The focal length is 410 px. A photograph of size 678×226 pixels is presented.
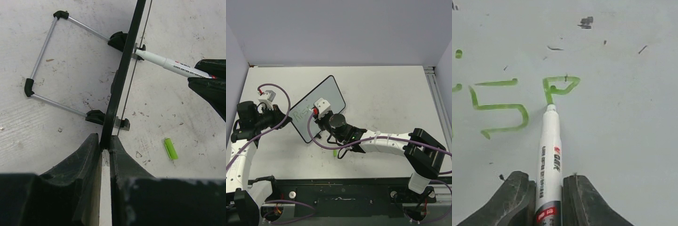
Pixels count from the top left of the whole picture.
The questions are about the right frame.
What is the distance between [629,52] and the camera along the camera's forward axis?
0.191m

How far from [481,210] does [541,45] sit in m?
0.099

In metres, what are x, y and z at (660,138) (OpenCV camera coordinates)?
(0.051, 0.014, 0.217)

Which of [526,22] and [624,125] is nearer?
[526,22]

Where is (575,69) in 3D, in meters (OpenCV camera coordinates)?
(0.005, -0.020, 0.190)

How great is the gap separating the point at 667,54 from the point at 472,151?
0.106m

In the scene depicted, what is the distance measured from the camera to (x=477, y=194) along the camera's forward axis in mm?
217

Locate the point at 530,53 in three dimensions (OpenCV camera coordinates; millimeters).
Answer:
(-15, -27, 182)

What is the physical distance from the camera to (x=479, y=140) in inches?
7.87

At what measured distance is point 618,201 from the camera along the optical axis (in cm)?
23.6

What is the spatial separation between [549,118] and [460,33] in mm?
53

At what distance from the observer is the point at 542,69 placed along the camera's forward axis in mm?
187

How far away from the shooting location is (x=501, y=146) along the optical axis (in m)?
0.204

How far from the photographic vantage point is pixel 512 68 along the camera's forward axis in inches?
7.26

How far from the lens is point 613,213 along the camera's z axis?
99 mm

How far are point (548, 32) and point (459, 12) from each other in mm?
38

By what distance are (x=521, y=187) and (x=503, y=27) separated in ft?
0.267

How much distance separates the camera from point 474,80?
0.603 ft

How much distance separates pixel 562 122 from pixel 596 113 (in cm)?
1.8
